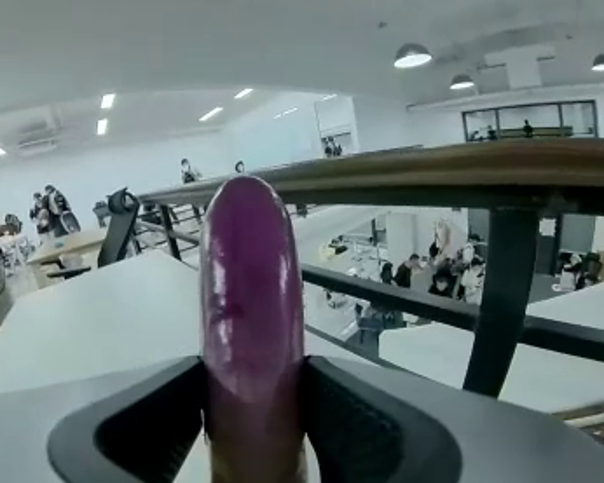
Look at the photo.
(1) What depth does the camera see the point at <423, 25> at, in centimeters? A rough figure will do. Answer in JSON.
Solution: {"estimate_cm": 368}
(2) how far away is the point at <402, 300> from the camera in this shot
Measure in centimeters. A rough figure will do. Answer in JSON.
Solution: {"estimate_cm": 41}
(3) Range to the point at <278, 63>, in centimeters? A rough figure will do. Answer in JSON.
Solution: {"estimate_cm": 335}
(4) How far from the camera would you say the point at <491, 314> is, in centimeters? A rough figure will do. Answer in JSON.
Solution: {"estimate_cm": 31}
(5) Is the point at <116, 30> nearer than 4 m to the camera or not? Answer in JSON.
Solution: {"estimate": true}
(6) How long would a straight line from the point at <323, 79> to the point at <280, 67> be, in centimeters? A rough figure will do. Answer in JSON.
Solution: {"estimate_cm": 95}
